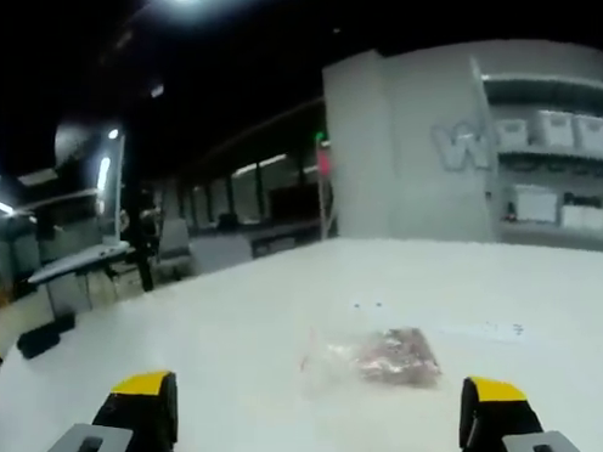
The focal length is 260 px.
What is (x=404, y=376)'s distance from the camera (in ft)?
0.596

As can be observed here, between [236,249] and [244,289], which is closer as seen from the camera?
[244,289]

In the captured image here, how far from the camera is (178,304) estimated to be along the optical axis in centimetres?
45.0

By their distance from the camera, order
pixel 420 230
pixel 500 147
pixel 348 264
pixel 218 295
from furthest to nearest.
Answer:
1. pixel 500 147
2. pixel 420 230
3. pixel 348 264
4. pixel 218 295

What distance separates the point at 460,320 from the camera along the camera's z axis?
27.3cm

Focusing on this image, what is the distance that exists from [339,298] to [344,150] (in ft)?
8.106

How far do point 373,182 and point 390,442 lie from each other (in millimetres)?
2556

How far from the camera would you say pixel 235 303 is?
439 mm

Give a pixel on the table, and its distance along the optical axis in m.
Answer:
[209, 348], 0.283 m

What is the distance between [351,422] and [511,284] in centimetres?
40.0

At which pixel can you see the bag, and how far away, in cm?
(383,356), 20.7 cm

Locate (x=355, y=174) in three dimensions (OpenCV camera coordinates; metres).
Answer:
(0.557, -0.548, 2.621)

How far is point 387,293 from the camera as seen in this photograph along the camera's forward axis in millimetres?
405

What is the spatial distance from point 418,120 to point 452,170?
63.1 centimetres

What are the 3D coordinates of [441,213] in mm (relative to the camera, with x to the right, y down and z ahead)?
(653, -76, 1081)

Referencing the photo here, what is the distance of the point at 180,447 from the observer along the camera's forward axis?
123mm

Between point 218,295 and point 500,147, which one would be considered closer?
point 218,295

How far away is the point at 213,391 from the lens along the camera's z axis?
0.647ft

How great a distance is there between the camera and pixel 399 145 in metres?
2.522
